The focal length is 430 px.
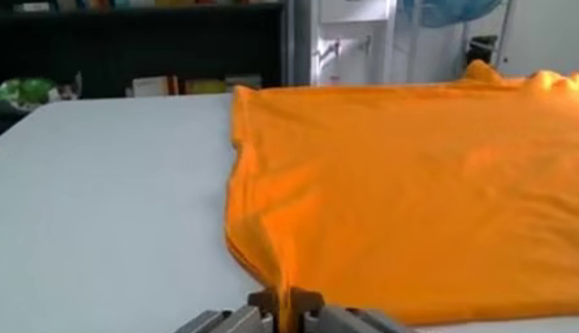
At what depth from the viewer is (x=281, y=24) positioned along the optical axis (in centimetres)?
173.0

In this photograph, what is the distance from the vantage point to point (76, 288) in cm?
22.2

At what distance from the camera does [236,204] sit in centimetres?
29.4

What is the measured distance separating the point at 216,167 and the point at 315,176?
3.26 inches

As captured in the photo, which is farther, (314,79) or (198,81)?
(198,81)

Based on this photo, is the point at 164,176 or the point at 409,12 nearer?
the point at 164,176

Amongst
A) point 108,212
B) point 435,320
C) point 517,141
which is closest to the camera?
point 435,320

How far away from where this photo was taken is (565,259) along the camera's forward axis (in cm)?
24.2

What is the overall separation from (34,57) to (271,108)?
1639 millimetres

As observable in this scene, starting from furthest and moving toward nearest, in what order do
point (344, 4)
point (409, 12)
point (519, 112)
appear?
point (409, 12), point (344, 4), point (519, 112)

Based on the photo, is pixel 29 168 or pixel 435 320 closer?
pixel 435 320

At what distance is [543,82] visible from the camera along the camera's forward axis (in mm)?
566

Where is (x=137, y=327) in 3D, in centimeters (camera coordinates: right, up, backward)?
(-7.4, -7.8, -19.7)

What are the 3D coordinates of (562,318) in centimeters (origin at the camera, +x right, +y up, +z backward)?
(13.2, -7.3, -20.8)

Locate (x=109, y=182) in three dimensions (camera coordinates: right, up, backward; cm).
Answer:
(-14.3, -1.3, -33.1)

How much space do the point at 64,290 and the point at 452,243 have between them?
0.229m

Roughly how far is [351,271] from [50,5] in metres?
1.844

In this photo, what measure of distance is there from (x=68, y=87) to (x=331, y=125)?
1.534 metres

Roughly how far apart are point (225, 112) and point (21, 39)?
162.8 cm

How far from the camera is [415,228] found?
10.96 inches

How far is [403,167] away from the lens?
1.176ft

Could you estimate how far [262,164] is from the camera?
0.360m

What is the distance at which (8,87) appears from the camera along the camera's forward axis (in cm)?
153.0
